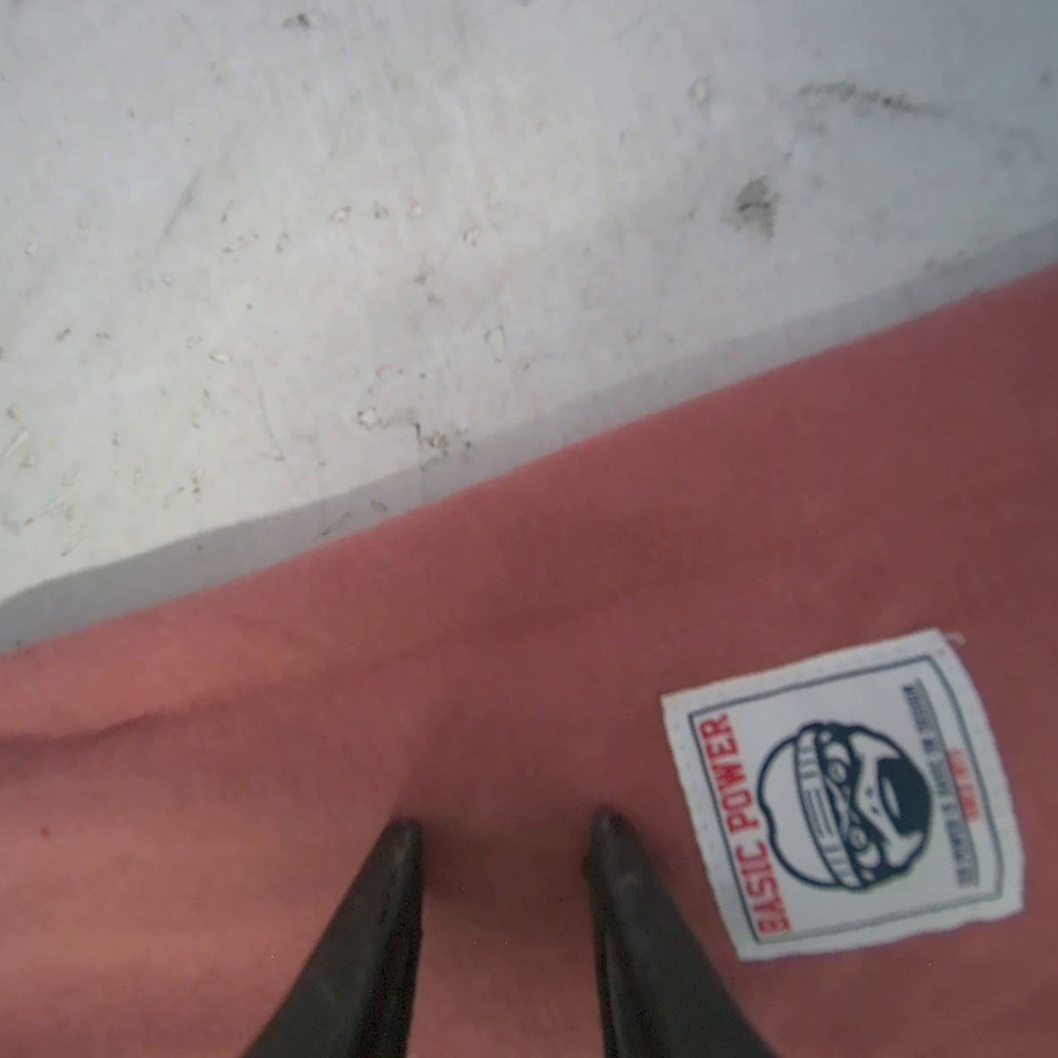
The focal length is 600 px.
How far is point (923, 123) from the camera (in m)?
0.090
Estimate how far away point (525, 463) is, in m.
0.099
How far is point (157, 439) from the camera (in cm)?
10.9
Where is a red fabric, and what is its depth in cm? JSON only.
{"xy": [43, 857], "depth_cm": 10.4}
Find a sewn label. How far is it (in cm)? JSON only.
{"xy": [837, 758], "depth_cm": 8.5}
